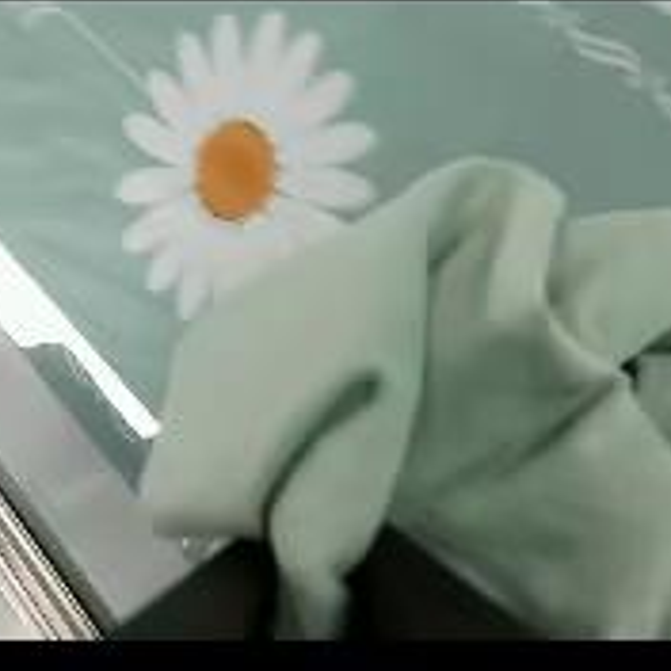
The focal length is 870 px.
- Along the viewing direction, how far away is the spot at [104, 573]?
- 38.3 centimeters
- From the camera, how far is the spot at [345, 93]?
- 37.5 centimeters
- What is the true 3D distance from the spot at [253, 74] to the spot at [257, 165]?
- 4.2 centimeters
- Depth reading at the spot at [131, 573]?
- 37.9 centimeters
- Estimate depth: the spot at [253, 74].
- 38.2 centimeters
